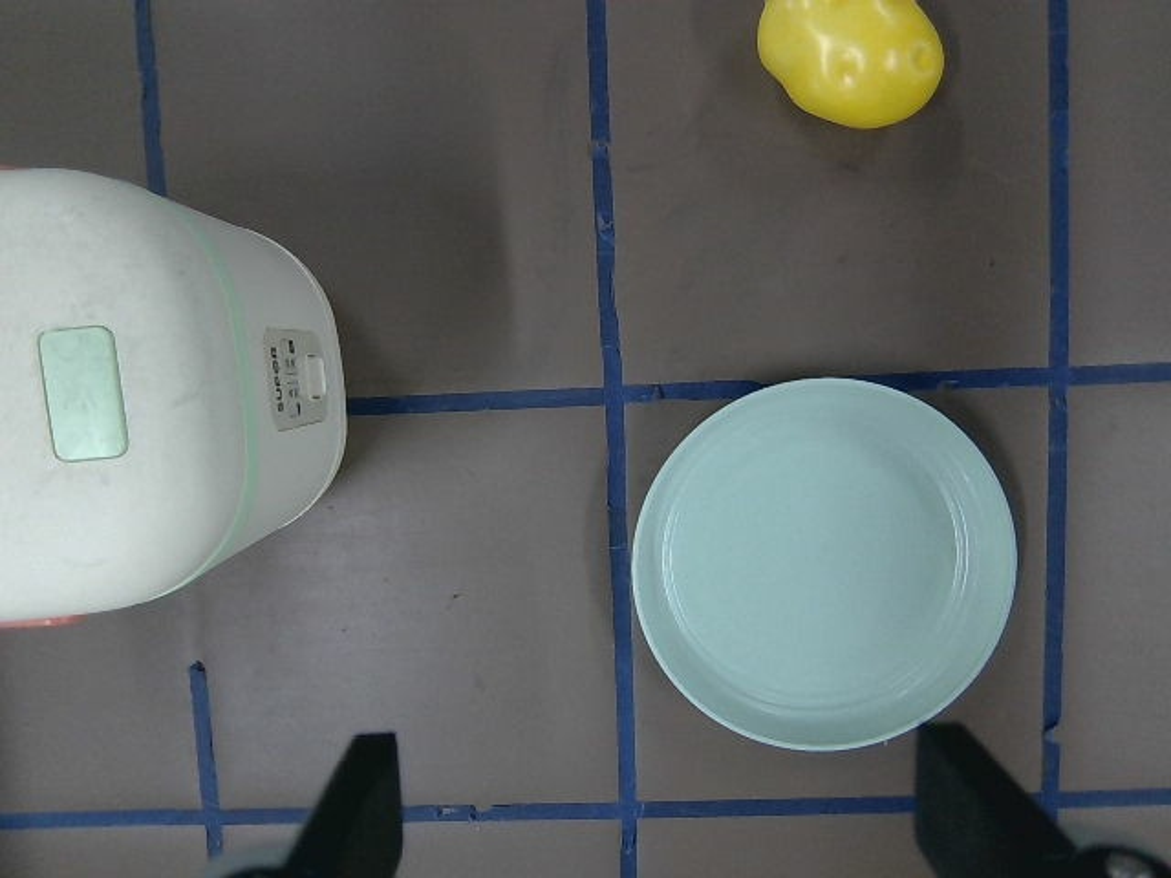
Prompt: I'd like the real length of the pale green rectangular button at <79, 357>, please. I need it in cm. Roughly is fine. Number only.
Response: 4

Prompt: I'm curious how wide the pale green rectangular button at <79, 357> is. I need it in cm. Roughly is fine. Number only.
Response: 3

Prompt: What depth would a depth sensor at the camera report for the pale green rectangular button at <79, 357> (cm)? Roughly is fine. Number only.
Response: 29

